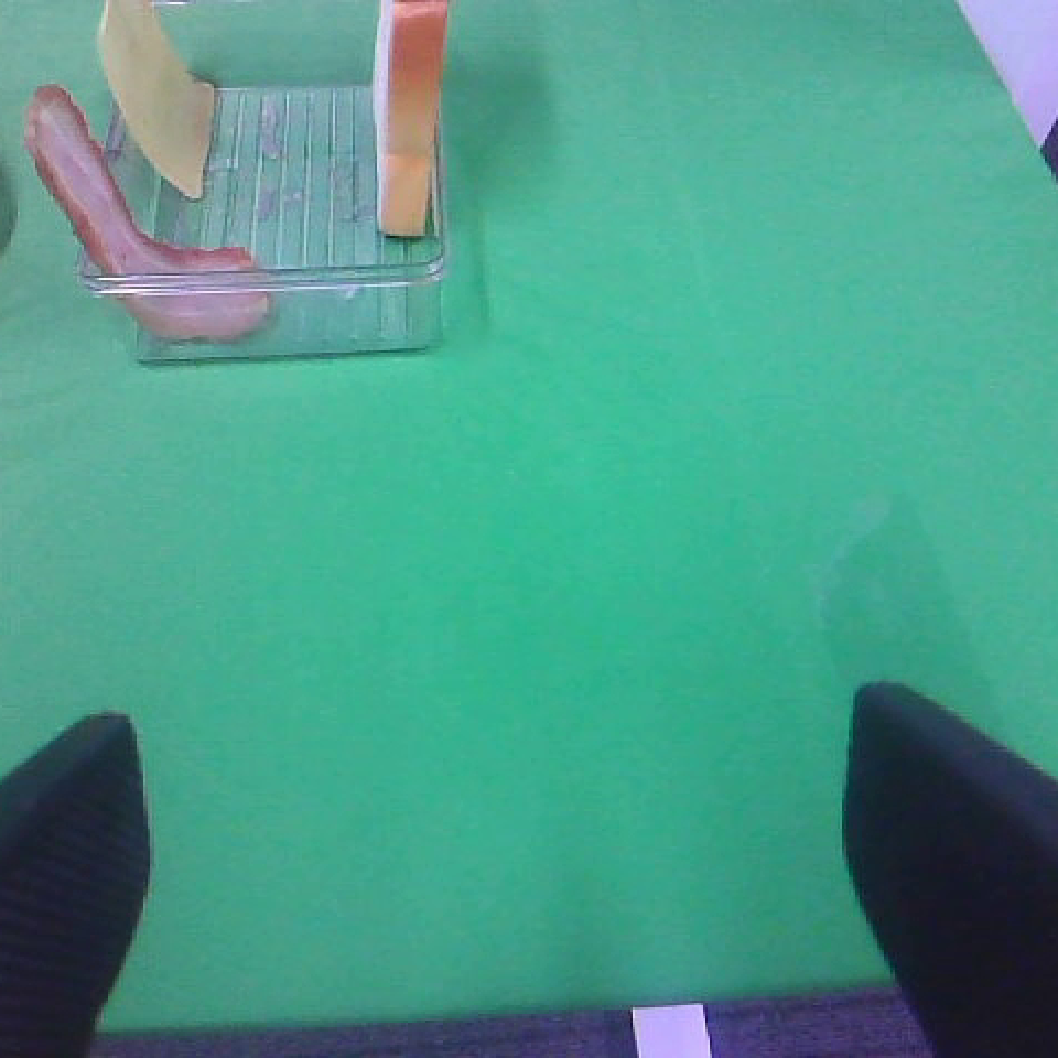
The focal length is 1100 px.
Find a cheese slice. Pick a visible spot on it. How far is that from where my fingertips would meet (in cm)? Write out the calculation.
Where the fingertips would meet: at (479, 774), depth: about 12.0 cm
Cheese slice: at (397, 78), depth: about 40.3 cm
Forward = object depth - fingertip depth = 40.3 - 12.0 = 28.3 cm
Right of the fingertips: about -2.9 cm
Down from the fingertips: about -18.1 cm
Distance = sqrt(forward^2 + right^2 + down^2) = sqrt(28.3^2 + (-2.9)^2 + (-18.1)^2) = 33.7 cm
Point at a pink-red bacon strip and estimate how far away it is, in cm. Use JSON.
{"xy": [60, 142], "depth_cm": 38.5}
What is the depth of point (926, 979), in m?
0.104
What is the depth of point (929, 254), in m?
0.471
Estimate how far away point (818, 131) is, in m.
0.517
